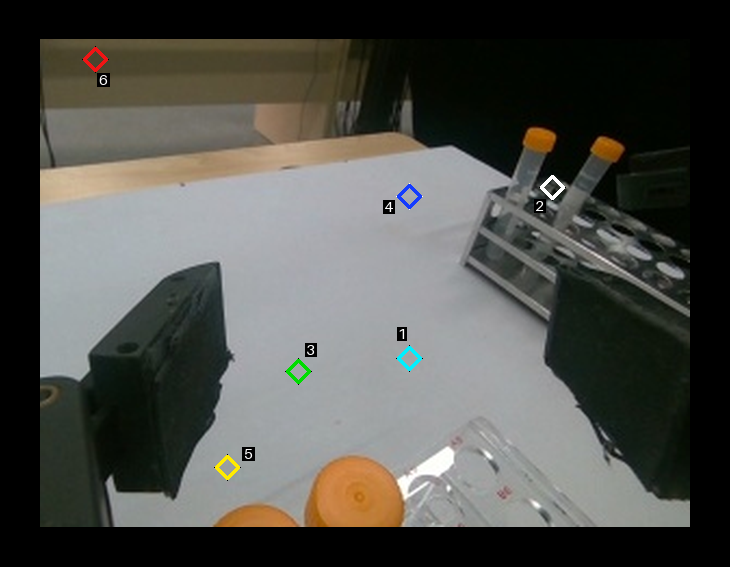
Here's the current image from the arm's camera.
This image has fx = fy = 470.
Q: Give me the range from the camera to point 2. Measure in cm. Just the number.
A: 42.2
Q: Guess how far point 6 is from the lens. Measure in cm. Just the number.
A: 131.1
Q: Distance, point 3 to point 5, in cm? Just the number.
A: 7.5
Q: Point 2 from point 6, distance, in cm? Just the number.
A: 141.3
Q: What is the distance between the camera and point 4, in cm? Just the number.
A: 51.9
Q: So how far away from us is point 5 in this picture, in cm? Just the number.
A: 22.6
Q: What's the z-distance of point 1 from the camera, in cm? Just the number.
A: 31.7
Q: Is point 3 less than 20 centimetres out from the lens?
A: No.
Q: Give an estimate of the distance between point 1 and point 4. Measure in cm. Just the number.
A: 25.0
